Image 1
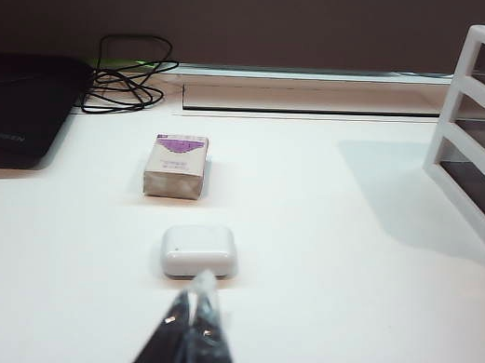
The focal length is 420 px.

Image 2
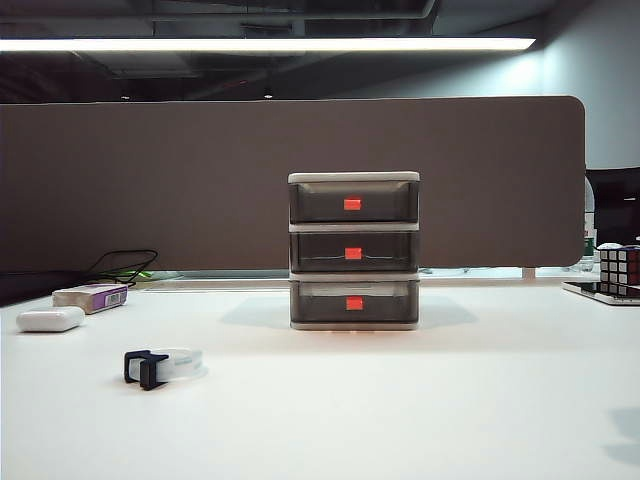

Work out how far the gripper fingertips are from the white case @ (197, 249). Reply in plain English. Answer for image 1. Measured at the fingertips, my distance to the white case @ (197, 249) is 22.4 cm.
